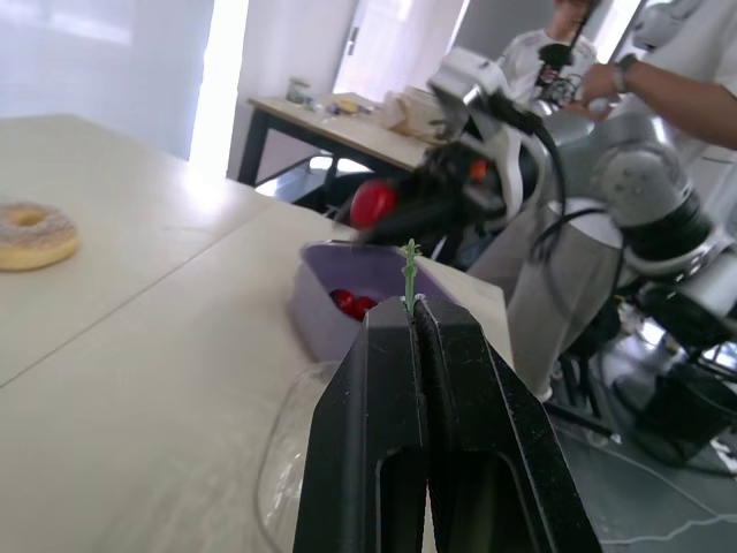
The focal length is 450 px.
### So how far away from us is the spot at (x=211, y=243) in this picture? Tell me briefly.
Somewhere near 54.7 cm.

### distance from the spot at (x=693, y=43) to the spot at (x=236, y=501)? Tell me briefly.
approx 113.8 cm

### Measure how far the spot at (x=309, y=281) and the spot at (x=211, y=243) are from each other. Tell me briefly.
~20.1 cm

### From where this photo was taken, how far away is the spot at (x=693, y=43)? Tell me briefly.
Depth: 89.9 cm.

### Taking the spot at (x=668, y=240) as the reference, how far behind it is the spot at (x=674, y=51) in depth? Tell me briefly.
Around 57.1 cm, I think.

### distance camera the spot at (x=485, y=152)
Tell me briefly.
About 29.4 cm.

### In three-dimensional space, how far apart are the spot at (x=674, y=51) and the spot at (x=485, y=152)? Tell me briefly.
Roughly 91.5 cm.

